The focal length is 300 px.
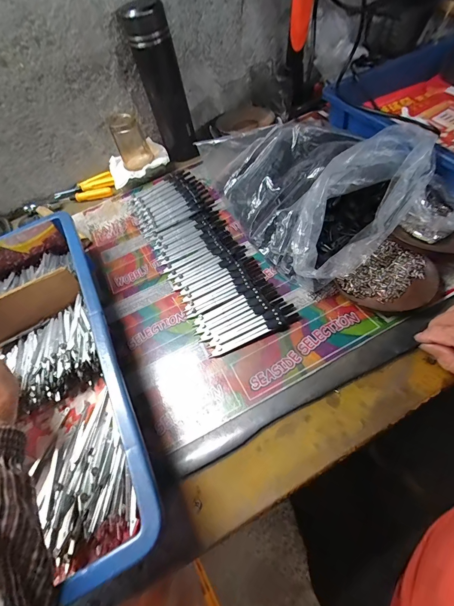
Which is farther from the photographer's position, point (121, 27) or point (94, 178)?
point (94, 178)

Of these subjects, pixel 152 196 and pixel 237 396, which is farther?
pixel 152 196

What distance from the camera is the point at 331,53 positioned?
2.147 feet

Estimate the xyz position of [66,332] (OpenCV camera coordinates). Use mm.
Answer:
(-191, 36, 361)

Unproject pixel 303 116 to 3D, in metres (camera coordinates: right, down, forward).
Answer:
(0.152, -0.371, 0.601)

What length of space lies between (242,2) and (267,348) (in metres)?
0.605

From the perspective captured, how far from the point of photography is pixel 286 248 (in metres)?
0.401

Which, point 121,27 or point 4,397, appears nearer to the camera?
point 4,397

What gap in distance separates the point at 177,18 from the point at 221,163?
0.245 m

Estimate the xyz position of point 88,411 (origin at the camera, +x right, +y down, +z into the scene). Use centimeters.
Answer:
(-15.2, 11.9, 33.2)

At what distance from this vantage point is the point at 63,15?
436 mm

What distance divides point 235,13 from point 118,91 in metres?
0.249

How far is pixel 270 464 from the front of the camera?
0.284 metres

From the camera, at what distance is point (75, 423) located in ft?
1.071

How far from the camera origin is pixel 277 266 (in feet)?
1.343

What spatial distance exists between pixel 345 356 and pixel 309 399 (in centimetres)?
6.3

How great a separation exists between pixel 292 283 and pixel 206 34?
19.13 inches

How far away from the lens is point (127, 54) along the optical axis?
50.2 centimetres

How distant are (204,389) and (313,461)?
13.0cm

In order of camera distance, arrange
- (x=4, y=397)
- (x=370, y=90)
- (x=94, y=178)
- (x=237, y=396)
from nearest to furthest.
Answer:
(x=4, y=397)
(x=237, y=396)
(x=94, y=178)
(x=370, y=90)

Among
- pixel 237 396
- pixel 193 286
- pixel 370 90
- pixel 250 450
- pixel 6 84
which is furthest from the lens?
pixel 370 90

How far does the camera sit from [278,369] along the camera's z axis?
335mm

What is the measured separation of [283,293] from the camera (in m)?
0.392
